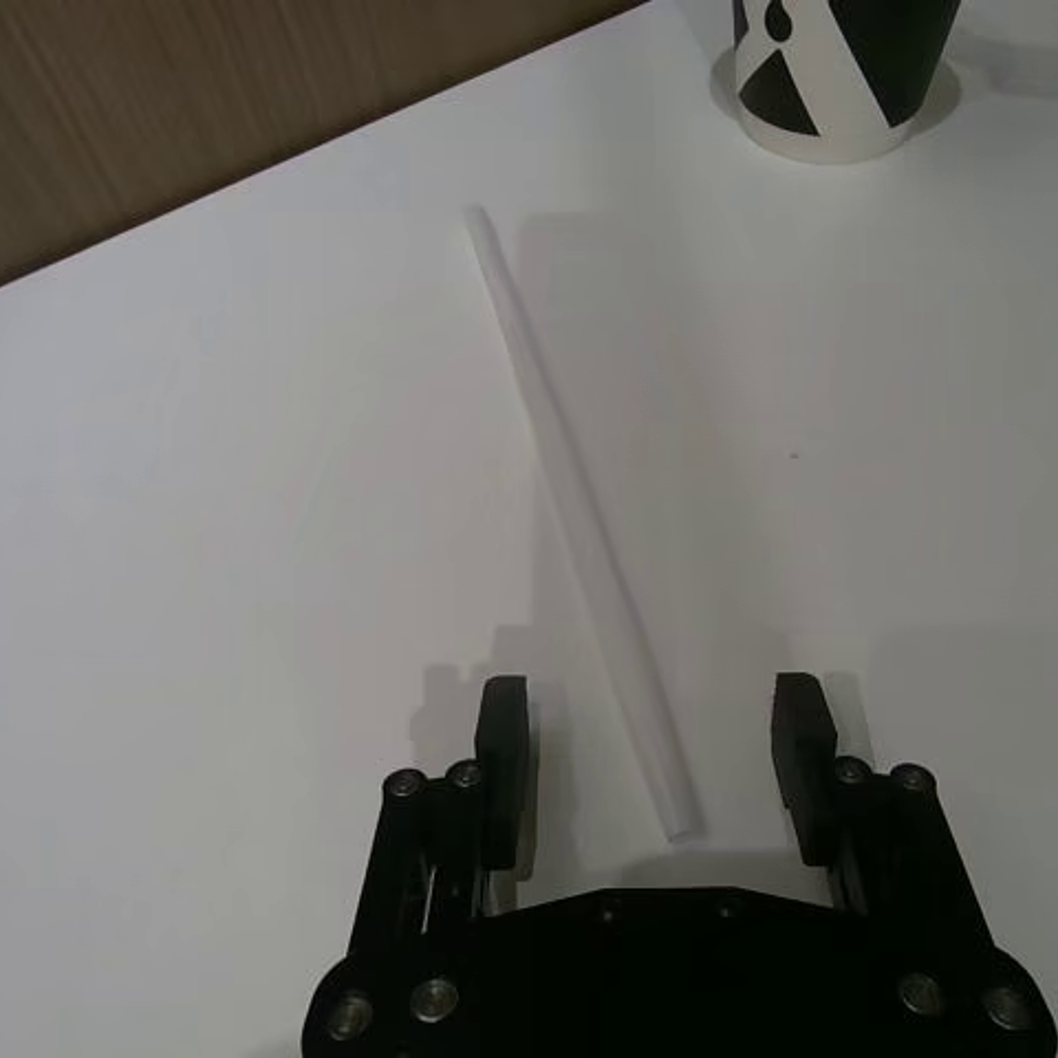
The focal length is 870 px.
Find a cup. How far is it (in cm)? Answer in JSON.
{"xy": [834, 76], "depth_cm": 27.4}
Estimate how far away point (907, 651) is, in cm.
19.0
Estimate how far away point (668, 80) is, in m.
0.34
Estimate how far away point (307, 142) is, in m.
0.33
